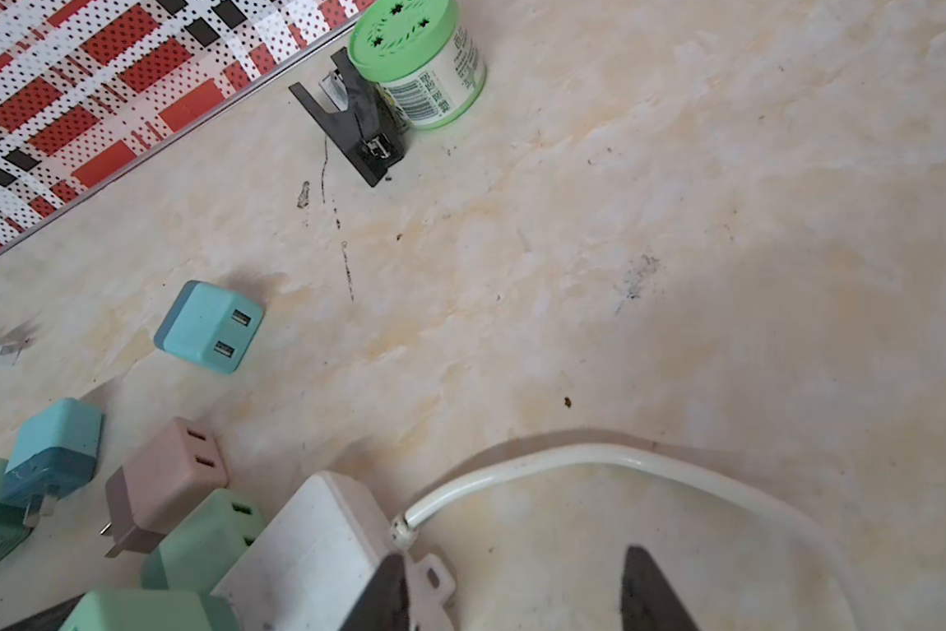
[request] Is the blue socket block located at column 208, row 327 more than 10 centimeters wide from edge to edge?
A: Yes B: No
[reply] B
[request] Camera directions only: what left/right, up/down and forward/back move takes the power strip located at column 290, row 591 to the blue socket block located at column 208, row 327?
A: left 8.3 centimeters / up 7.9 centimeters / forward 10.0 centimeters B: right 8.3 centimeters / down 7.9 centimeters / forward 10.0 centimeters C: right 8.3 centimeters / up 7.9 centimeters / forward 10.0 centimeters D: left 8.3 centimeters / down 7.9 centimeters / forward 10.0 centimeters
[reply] A
